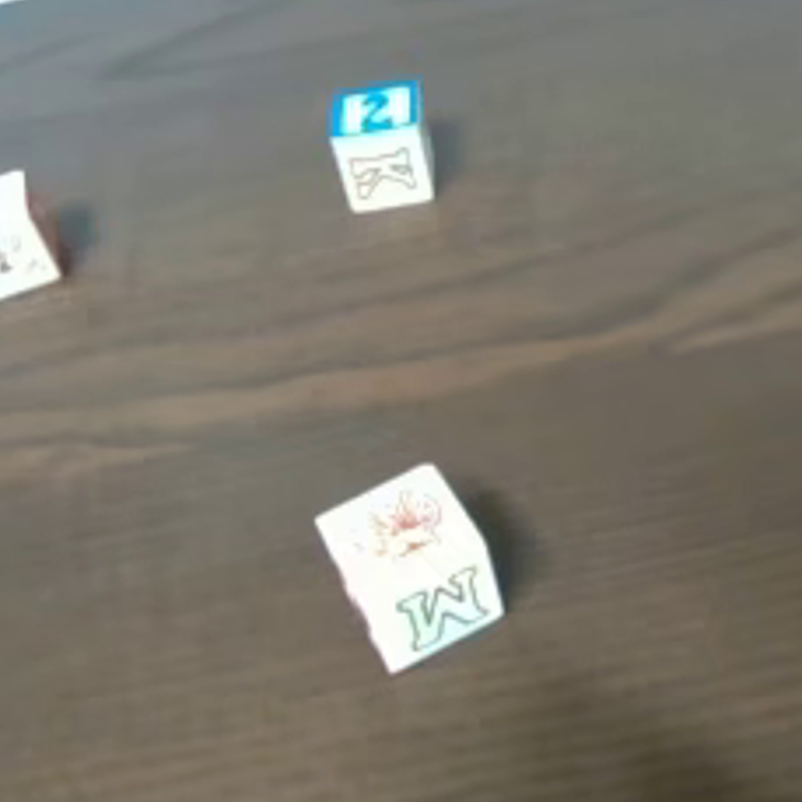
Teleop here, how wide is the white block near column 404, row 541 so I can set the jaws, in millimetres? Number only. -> 32
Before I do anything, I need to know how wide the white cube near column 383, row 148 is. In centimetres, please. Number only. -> 3.0
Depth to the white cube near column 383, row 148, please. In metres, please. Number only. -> 0.372
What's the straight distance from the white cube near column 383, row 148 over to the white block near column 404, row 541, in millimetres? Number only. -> 166
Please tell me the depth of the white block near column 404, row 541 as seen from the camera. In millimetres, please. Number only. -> 255
